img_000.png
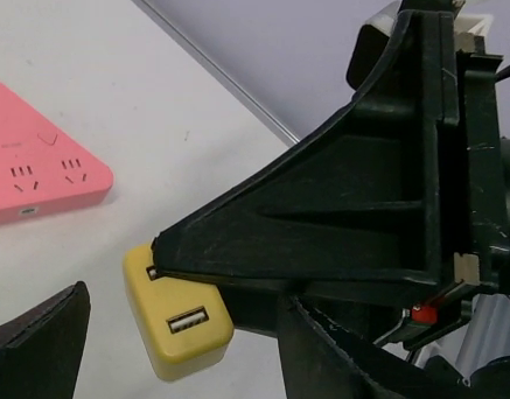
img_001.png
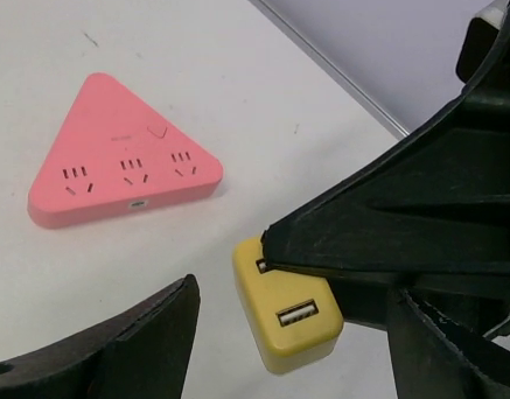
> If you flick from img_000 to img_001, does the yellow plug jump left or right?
right
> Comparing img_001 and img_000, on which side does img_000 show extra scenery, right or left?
right
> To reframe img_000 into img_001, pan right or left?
left
